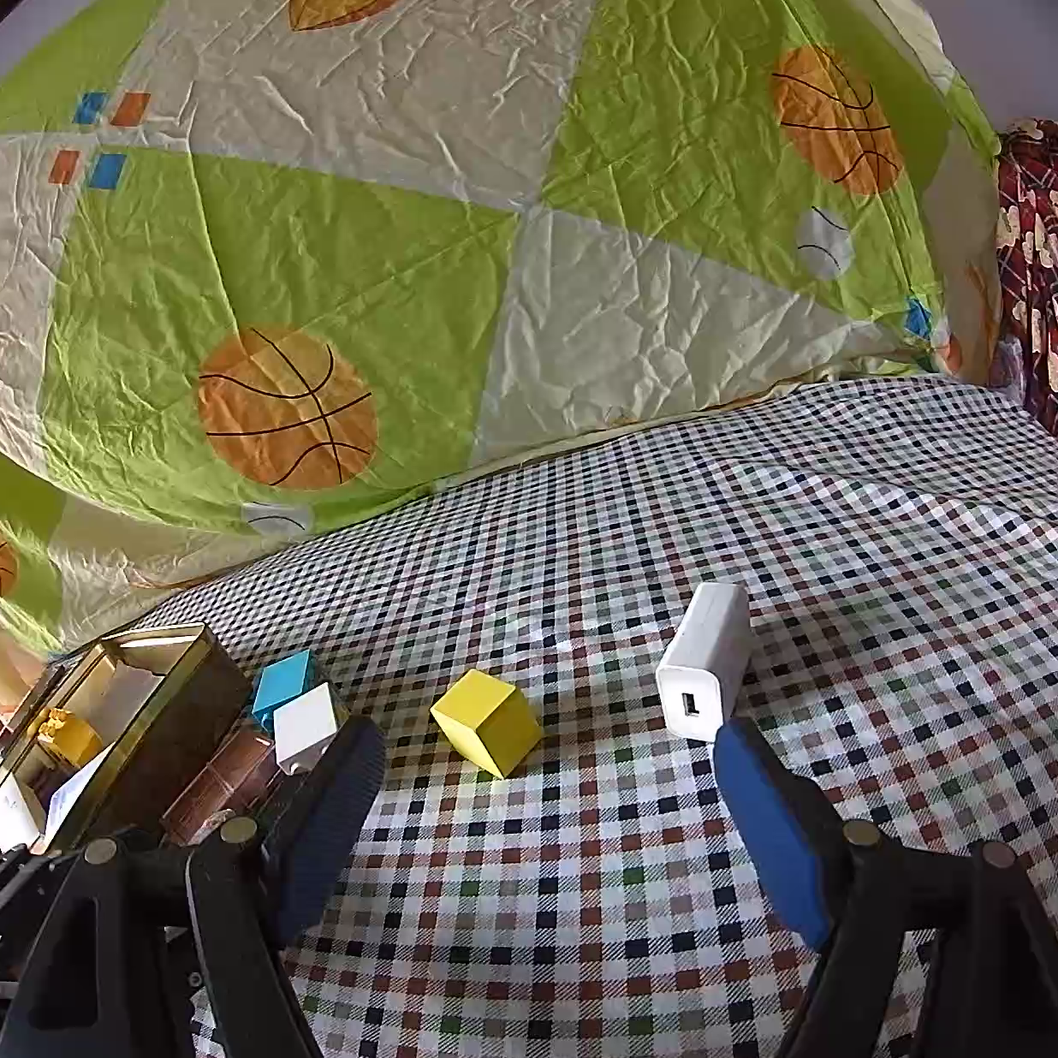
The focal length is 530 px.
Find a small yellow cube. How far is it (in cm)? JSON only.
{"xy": [486, 717], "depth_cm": 18.1}
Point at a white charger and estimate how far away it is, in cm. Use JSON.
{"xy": [700, 671], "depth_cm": 16.0}
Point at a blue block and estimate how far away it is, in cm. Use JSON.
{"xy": [291, 674], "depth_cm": 23.8}
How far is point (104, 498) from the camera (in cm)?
39.9
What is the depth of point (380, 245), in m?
0.33
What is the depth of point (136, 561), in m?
0.45
